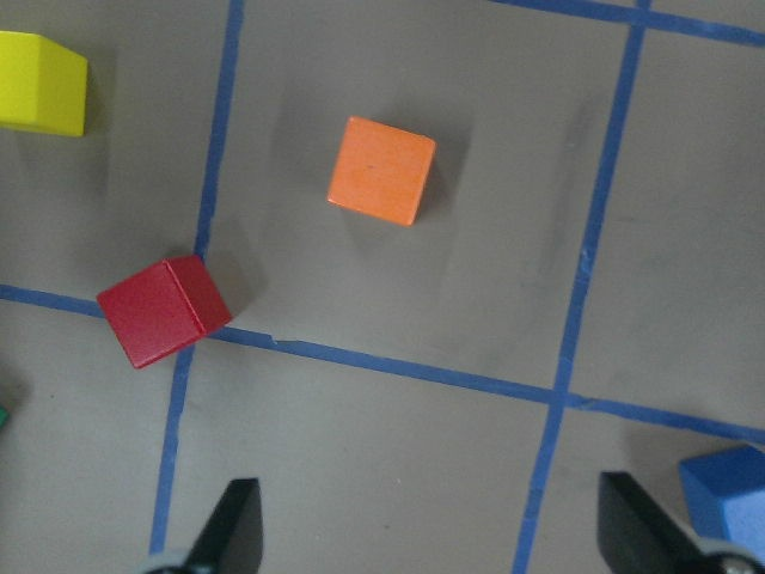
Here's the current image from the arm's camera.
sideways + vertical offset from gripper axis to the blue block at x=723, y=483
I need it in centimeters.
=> Right 18.5 cm / down 7.5 cm
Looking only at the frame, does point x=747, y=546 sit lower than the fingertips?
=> Yes
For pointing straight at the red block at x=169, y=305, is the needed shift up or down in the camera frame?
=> Up
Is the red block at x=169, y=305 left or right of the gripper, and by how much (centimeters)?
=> Left 13.4 cm
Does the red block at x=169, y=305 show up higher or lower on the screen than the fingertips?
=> Higher
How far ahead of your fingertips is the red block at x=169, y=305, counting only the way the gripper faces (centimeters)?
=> About 15.7 cm
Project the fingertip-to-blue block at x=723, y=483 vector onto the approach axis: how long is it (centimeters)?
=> About 15.6 cm
